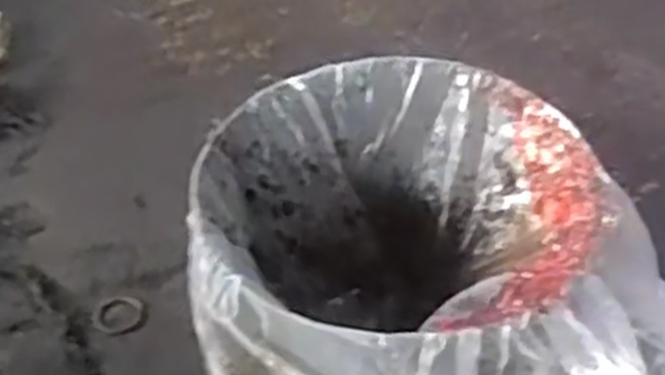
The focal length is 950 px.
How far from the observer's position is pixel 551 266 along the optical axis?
634mm

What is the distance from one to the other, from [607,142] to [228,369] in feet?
1.670

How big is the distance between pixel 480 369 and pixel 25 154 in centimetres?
57.1

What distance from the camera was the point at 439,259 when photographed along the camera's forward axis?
0.820 m

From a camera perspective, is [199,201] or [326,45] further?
[326,45]

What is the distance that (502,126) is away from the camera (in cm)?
75.9

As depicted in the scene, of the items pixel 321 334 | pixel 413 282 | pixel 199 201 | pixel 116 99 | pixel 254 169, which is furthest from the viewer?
pixel 116 99

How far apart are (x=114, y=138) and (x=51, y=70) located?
0.130 meters

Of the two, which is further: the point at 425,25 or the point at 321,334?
the point at 425,25

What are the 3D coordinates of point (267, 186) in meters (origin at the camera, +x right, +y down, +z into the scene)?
(-0.049, -0.001, 0.740)

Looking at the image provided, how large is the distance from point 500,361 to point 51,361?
383mm

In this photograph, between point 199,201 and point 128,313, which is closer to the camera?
point 199,201

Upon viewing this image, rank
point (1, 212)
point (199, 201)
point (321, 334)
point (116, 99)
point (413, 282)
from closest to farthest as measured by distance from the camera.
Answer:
point (321, 334), point (199, 201), point (413, 282), point (1, 212), point (116, 99)

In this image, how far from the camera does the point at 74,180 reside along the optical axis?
37.64 inches

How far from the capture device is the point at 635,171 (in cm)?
94.3

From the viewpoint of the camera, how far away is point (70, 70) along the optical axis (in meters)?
1.075

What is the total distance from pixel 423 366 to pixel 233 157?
0.231 meters

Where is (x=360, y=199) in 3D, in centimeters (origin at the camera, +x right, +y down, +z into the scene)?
(2.4, 1.0, 79.8)

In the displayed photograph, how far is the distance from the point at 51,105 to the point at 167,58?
0.137m

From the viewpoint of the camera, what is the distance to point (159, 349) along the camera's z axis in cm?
79.9

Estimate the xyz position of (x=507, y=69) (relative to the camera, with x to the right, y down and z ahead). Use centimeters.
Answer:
(20.8, -14.0, 112.0)

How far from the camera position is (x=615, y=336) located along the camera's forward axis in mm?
633

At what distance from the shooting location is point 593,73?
1.042 metres
